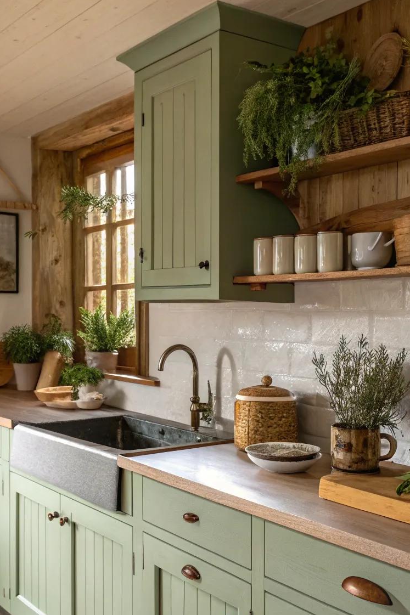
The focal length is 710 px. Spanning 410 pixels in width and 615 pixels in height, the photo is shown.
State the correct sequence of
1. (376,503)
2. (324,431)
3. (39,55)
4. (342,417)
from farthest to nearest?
(39,55) > (324,431) > (342,417) > (376,503)

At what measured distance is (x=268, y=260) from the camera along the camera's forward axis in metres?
2.28

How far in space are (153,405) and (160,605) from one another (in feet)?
4.08

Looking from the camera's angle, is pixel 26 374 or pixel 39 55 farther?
pixel 26 374

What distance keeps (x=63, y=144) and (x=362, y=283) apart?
7.63ft

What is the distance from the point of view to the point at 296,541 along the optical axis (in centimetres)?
157

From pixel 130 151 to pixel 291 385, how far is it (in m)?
1.73

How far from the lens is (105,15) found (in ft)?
8.30

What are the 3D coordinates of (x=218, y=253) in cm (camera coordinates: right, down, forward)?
(4, -18, 233)

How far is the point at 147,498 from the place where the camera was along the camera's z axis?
2.09 meters

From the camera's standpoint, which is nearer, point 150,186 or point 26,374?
point 150,186

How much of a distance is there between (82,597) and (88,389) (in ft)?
3.70

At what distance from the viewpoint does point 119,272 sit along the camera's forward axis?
377 centimetres

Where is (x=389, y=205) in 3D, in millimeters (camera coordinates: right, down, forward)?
(555, -306, 2172)

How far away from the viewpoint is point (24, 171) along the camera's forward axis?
4.19 meters

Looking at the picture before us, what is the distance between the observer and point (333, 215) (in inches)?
94.1

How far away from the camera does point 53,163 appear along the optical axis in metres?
4.18

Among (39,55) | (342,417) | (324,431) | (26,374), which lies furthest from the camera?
(26,374)

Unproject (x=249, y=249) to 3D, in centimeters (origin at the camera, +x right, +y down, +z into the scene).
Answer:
(15, -20, 241)

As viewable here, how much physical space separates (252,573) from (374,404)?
0.57 meters

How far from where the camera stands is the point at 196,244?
2421 mm

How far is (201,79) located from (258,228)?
53cm
